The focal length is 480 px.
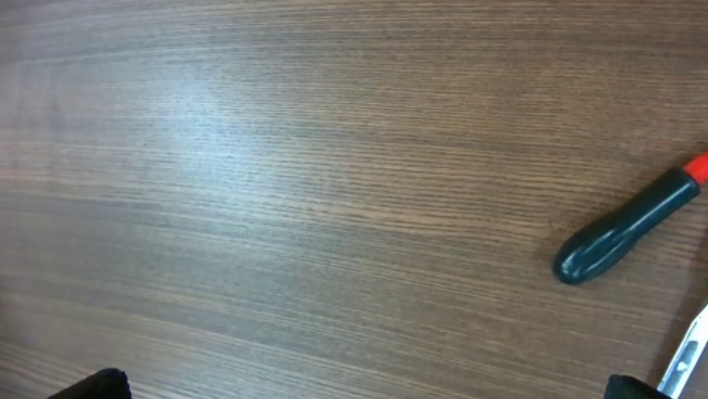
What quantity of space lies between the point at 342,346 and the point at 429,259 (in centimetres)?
7.4

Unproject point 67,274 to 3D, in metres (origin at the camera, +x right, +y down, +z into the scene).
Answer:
(-0.214, 0.057, 0.362)

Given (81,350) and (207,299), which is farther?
(81,350)

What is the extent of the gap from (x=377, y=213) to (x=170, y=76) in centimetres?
17.9

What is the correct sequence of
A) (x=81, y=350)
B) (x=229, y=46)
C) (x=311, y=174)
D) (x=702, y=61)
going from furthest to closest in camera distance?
(x=81, y=350)
(x=229, y=46)
(x=311, y=174)
(x=702, y=61)

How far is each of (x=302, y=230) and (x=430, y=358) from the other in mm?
108

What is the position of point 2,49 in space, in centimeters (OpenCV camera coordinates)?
(-28.5, -12.1, 40.1)

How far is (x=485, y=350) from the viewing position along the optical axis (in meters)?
0.26

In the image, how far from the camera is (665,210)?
22.6cm

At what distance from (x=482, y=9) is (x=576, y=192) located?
116 mm

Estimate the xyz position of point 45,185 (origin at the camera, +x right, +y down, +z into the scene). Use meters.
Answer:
(-0.237, -0.011, 0.375)

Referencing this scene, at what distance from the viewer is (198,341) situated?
321 millimetres

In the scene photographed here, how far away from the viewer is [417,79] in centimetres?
28.6

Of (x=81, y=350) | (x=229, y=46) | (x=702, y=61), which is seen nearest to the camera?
(x=702, y=61)

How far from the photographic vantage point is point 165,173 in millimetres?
339

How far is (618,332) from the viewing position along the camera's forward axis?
0.24 metres

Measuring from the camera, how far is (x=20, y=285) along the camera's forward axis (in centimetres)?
37.7

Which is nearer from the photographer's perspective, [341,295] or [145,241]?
[341,295]

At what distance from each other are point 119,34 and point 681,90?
0.36m

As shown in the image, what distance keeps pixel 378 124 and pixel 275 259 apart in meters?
0.11

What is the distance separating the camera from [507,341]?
10.15 inches

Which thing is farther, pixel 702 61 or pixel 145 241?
pixel 145 241

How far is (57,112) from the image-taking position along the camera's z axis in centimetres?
37.6
